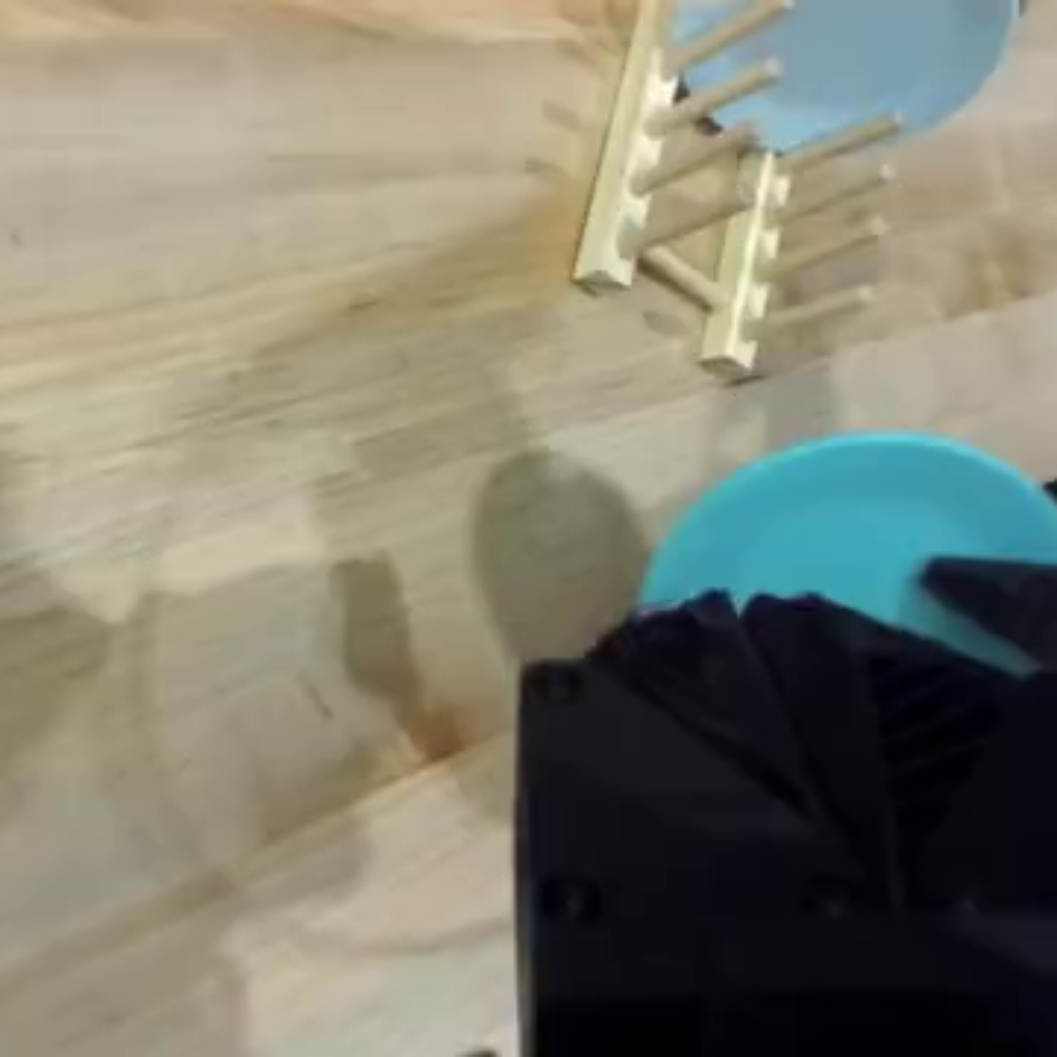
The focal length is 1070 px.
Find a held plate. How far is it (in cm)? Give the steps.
Location: (852, 529)
Edges: (687, 506), (1041, 563)
Size in pixels = √((1041 - 687)² + (563 - 506)²) = 359 px
Physical size ≈ 8.8 cm
Distance = focal length · physical size / size in pixels = 1070 · 8.8 / 359 = 26.2 cm
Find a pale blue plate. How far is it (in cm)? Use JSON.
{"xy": [873, 60], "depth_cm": 38.5}
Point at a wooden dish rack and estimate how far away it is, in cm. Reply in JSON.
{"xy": [744, 277], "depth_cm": 41.7}
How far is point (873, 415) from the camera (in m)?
0.484
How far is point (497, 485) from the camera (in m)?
0.362
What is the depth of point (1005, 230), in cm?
56.0
